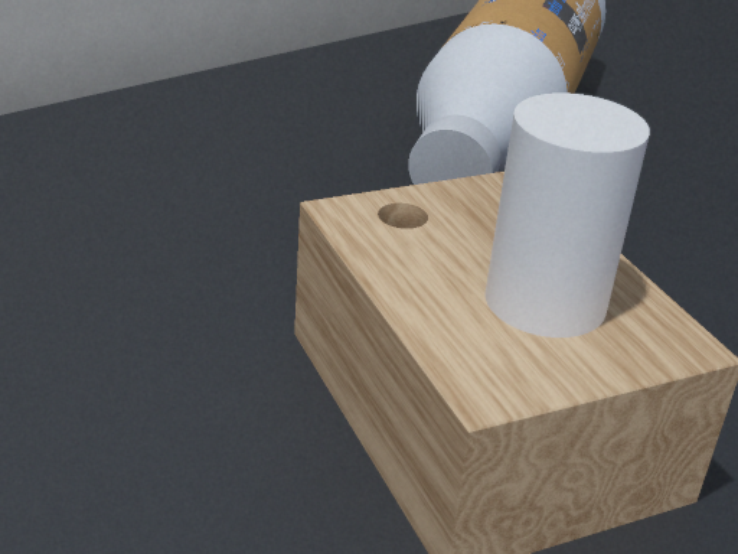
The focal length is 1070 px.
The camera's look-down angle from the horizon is 34°.
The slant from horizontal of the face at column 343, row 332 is 90°.
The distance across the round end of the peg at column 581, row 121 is 3.1 centimeters.
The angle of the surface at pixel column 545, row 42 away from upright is 56°.
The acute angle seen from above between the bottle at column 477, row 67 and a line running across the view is 71°.
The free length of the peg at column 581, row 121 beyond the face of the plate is 5.0 centimeters.
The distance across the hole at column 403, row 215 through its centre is 1.4 centimeters.
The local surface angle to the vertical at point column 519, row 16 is 85°.
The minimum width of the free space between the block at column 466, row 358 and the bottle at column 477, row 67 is 2.7 centimeters.
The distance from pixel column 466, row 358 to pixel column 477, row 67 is 17.0 centimeters.
